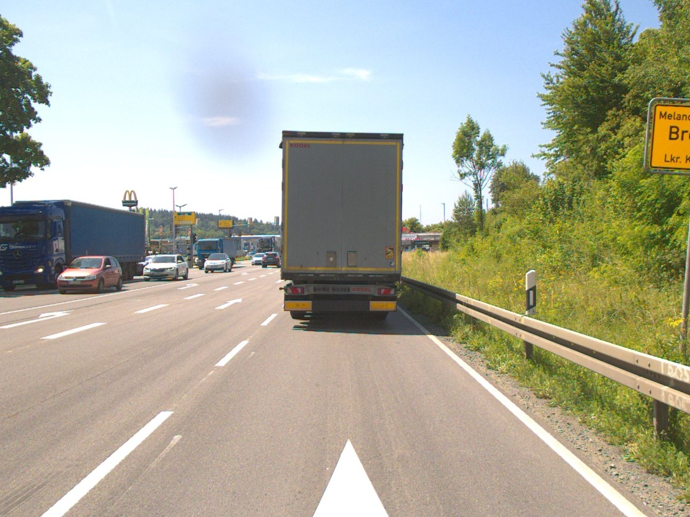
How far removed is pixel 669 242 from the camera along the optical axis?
1569 cm

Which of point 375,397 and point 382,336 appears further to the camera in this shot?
point 382,336

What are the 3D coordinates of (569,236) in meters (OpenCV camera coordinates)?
(7.57, -0.71, 24.66)

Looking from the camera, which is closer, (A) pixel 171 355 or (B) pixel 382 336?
(A) pixel 171 355

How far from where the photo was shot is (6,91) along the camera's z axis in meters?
34.9

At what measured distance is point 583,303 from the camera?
51.3ft

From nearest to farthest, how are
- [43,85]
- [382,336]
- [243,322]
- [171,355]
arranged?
[171,355], [382,336], [243,322], [43,85]

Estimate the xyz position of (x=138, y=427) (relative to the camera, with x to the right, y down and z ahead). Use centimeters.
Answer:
(-183, 144, 660)

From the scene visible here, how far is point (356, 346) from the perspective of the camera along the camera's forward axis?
12632mm

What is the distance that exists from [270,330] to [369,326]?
2189mm

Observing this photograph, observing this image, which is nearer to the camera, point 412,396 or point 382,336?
point 412,396

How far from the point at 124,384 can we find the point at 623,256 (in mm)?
15929

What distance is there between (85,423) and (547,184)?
36884 millimetres

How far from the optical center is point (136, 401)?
7.88 meters

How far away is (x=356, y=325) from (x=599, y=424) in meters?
9.81

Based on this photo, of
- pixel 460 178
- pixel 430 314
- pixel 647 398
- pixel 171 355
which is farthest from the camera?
pixel 460 178

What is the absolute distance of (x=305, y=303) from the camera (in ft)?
50.0

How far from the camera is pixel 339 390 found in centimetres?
848

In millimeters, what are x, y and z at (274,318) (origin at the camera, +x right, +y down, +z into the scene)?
(-1737, 1403, 18204)

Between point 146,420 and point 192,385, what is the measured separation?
184 centimetres

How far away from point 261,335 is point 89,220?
26921mm

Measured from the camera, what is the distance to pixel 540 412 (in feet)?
24.5

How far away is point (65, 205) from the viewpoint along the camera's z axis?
35.6 metres
